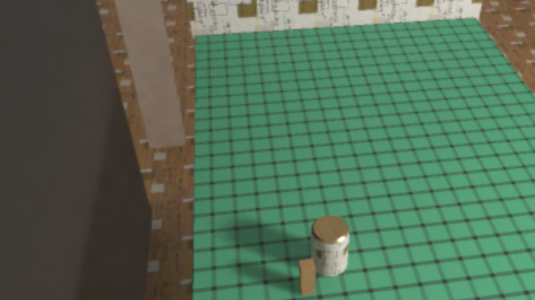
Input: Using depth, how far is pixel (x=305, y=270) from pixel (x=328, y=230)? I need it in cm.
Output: around 9cm
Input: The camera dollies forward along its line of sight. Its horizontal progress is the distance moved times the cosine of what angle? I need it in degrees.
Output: around 40°
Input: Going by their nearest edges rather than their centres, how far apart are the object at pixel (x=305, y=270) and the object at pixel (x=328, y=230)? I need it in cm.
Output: around 2cm
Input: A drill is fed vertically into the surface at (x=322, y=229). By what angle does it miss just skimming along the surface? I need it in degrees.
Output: around 88°
